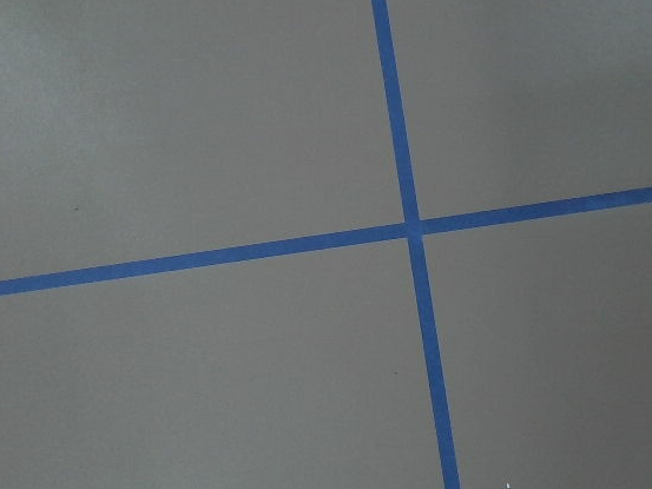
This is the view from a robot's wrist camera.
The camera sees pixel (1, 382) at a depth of 38 cm.
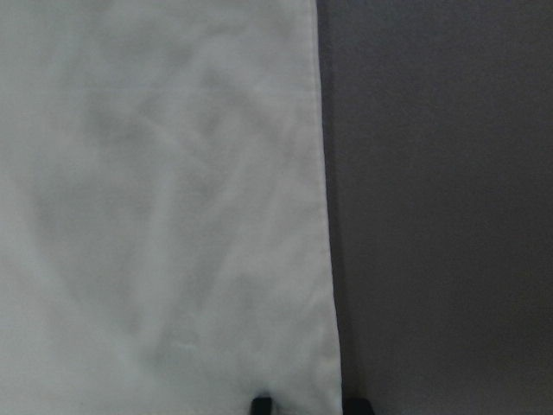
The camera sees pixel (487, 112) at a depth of 13 cm.
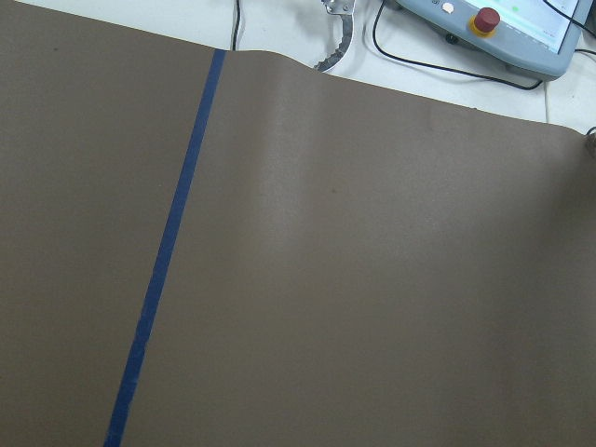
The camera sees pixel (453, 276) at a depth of 35 cm.
